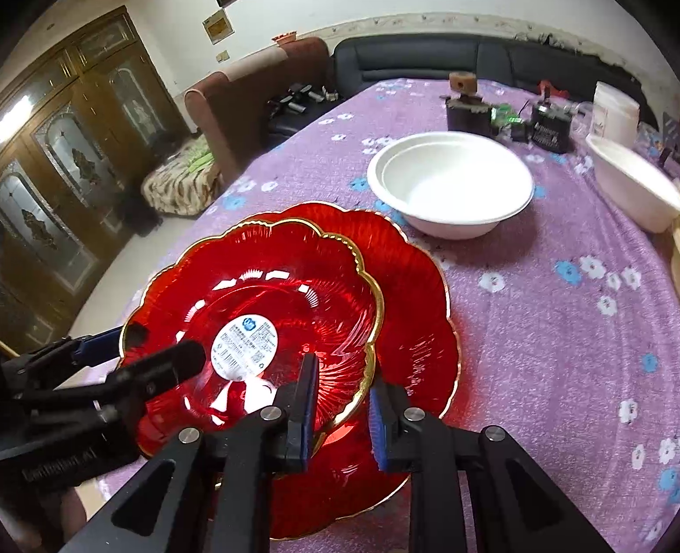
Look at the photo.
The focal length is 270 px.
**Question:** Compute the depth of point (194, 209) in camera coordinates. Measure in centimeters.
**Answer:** 170.3 cm.

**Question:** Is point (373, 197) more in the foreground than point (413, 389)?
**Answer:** No.

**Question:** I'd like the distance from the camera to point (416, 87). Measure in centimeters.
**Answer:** 43.9 cm.

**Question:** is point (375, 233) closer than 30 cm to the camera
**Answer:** Yes.

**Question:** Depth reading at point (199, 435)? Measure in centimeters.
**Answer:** 5.9 cm.

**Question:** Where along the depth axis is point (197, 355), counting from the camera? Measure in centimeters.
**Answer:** 11.8 cm.

